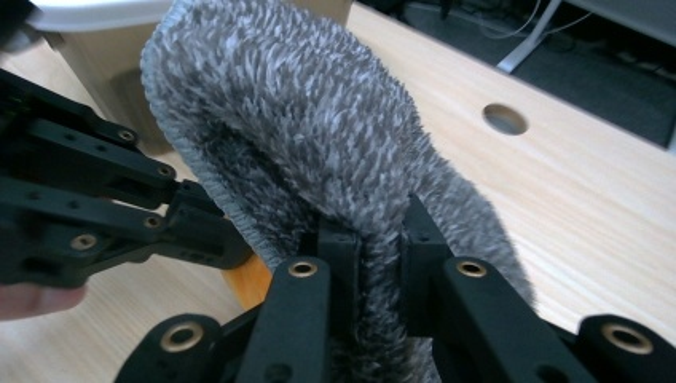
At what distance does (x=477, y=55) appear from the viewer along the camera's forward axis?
5.337ft

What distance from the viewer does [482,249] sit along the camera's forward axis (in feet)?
0.399

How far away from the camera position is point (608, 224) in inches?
12.04

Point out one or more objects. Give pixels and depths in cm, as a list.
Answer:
- grey cloth [319,112]: 8.3 cm

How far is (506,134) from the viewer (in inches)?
14.18

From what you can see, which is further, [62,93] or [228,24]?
[62,93]

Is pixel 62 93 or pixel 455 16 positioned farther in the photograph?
pixel 455 16

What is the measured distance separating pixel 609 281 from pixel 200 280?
309 millimetres

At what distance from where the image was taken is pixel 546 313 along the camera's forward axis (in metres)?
0.248

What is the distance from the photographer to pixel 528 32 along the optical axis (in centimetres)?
178.3

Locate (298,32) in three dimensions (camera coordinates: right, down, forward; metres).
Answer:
(-0.010, -0.041, 0.089)

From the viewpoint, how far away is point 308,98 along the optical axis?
82 mm

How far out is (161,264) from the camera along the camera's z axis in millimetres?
233

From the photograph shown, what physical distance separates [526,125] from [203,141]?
1.240ft

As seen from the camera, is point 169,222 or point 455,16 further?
point 455,16

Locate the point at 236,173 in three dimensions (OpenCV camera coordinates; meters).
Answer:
(-0.027, -0.005, 0.092)

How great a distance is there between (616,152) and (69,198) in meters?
0.465

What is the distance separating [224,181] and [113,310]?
0.178 meters
